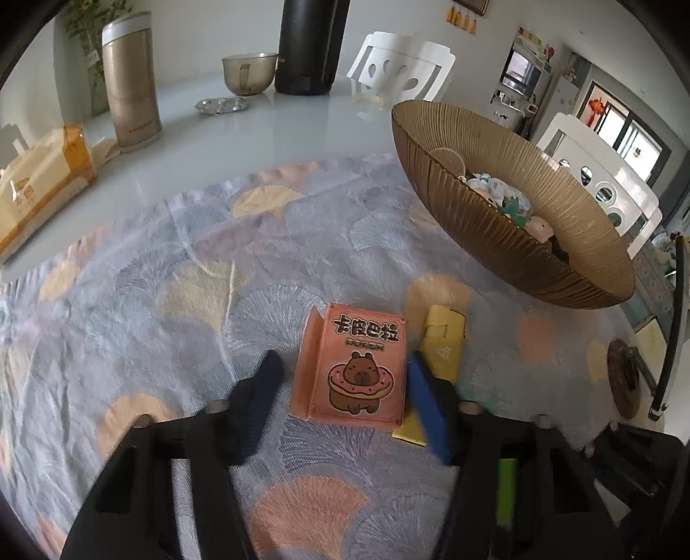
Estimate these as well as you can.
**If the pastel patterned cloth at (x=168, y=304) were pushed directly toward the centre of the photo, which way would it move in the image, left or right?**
right

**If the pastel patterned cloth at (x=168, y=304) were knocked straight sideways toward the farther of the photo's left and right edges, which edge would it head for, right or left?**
right

